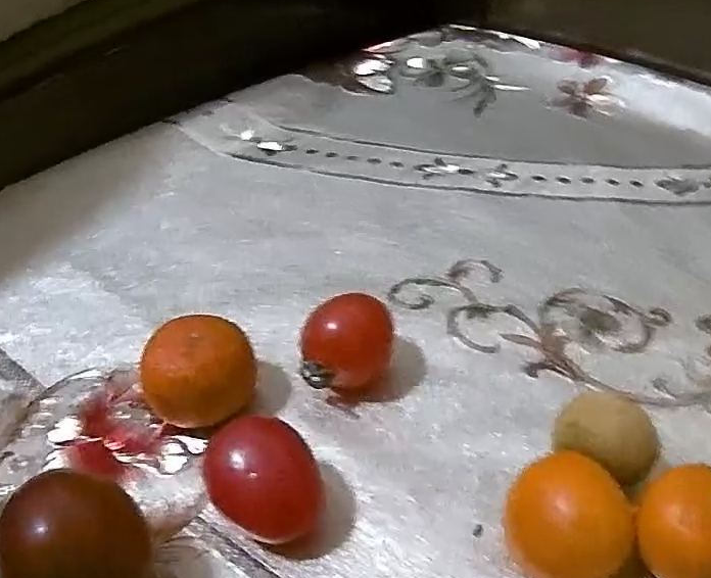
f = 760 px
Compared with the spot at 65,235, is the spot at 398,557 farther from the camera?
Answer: no
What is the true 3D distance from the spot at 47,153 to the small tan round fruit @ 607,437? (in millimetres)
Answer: 278 mm
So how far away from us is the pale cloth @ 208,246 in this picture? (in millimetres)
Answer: 295 mm
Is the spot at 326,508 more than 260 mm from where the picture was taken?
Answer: no
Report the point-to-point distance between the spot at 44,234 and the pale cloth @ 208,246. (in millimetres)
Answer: 76 mm
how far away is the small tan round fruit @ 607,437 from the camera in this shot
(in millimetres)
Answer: 175 mm
